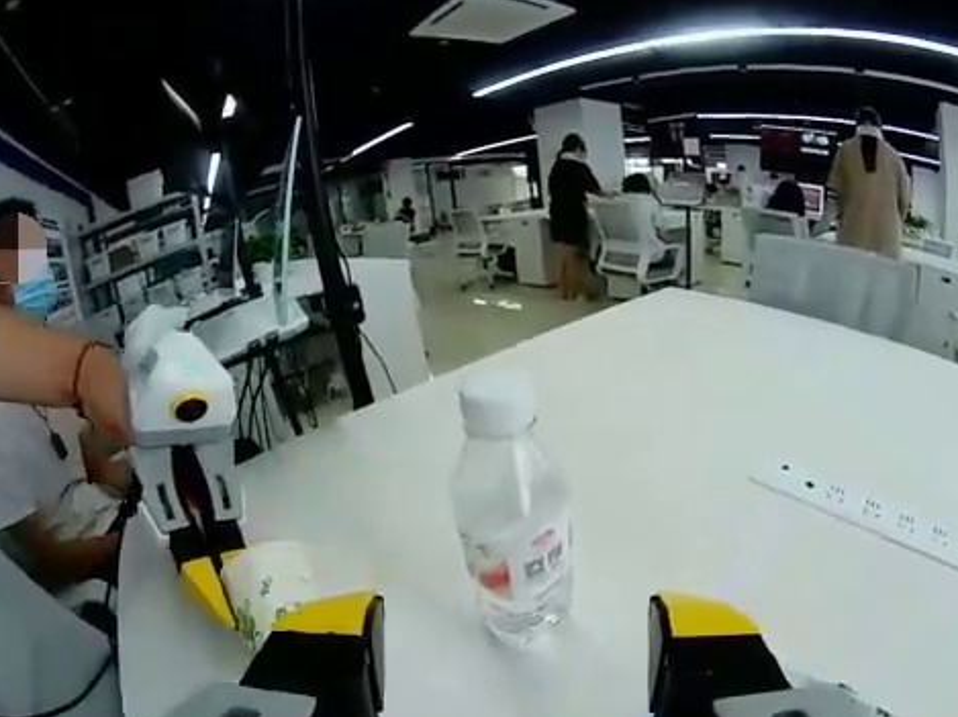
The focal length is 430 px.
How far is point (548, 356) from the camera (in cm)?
67.6
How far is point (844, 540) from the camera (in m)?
0.27
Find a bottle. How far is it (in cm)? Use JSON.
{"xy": [509, 489], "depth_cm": 19.2}
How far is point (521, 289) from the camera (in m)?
4.40
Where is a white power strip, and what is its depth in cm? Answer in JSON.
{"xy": [785, 474], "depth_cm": 35.6}
